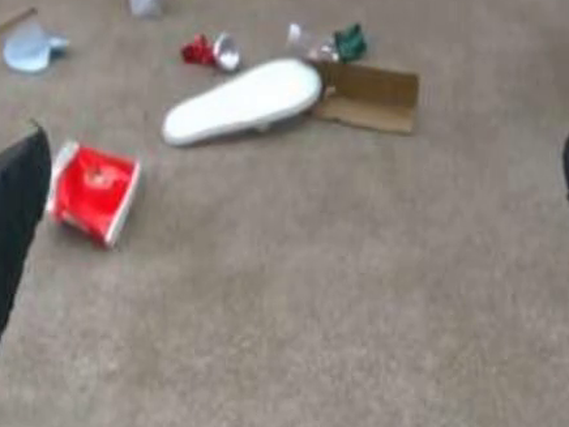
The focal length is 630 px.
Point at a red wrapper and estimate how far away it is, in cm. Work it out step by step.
Pixel: (94, 182)
Endpoints: (77, 228), (103, 152)
Size in pixels = sqrt((103 - 77)**2 + (228 - 152)**2) = 80 px
Physical size ~ 11.0 cm
Distance from the camera = focal length * physical size / size in pixels = 630 * 11.0 / 80 = 86.6 cm
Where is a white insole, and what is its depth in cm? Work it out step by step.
Pixel: (277, 90)
Endpoints: (164, 131), (319, 75)
Size in pixels = sqrt((319 - 164)**2 + (131 - 75)**2) = 165 px
Physical size ~ 25.5 cm
Distance from the camera = focal length * physical size / size in pixels = 630 * 25.5 / 165 = 97.4 cm
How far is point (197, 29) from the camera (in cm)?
129.6
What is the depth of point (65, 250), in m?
0.816
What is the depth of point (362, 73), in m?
1.011
